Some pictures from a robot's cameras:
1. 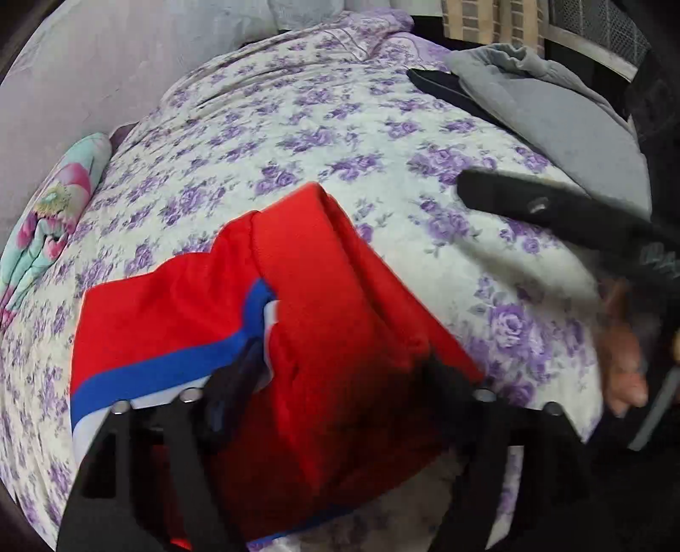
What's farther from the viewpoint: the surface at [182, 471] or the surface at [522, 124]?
surface at [522, 124]
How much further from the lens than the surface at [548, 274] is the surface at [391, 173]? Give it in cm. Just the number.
7.9
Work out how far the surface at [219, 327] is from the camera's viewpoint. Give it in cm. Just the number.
11.6
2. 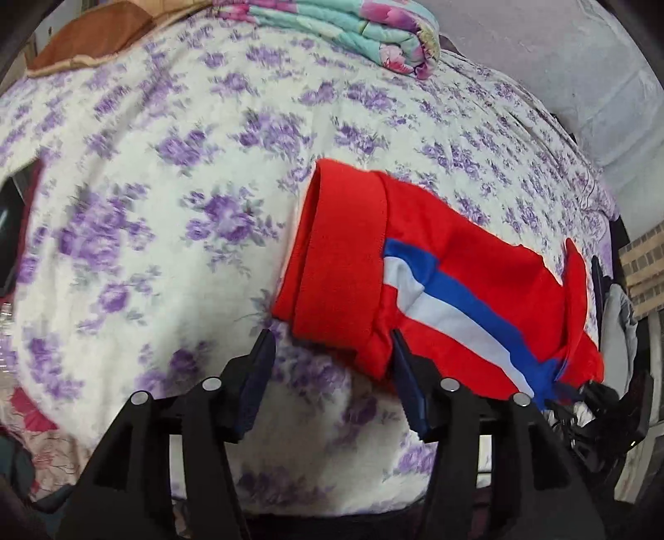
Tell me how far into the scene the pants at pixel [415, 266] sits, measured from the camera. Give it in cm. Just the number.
12.5
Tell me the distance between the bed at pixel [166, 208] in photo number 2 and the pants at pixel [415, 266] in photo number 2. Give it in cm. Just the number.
15.4
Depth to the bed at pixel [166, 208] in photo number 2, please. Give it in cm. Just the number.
13.7
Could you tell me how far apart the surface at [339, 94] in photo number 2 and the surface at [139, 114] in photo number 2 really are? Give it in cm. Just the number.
21.3
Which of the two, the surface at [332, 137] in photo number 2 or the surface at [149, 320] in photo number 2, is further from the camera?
surface at [332, 137] in photo number 2
